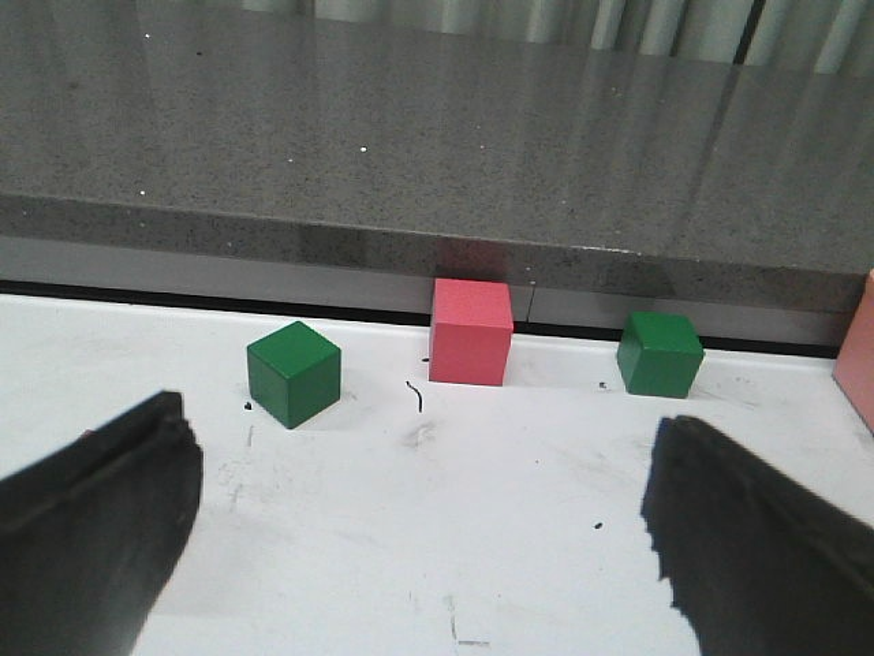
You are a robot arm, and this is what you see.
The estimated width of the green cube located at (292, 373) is 7.7cm.
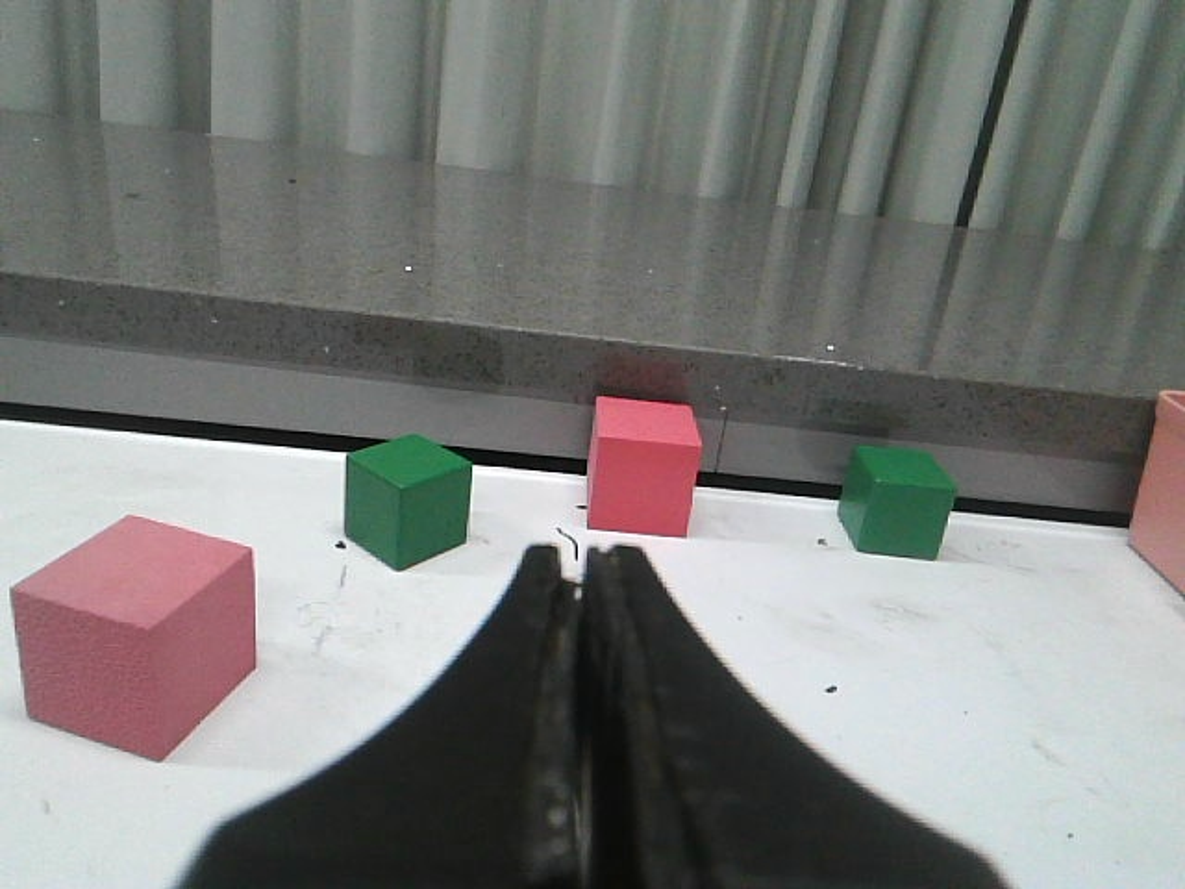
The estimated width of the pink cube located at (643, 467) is 6.3cm.
